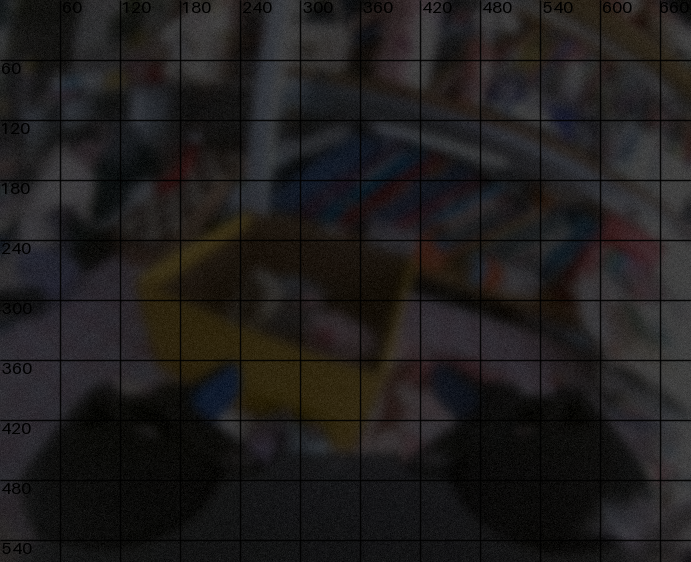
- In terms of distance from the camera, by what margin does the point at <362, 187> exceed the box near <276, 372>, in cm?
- 32.8 centimetres.
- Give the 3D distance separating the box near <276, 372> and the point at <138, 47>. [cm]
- 113.8 centimetres.
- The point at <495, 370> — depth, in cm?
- 41.8 centimetres.
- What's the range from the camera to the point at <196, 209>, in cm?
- 50.2 centimetres.
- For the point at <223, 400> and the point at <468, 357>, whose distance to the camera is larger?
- The point at <468, 357>.
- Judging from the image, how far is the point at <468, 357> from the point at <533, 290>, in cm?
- 22.2 centimetres.
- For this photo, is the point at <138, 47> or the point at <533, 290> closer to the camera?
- The point at <533, 290>.
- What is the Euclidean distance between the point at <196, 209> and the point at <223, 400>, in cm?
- 46.7 centimetres.
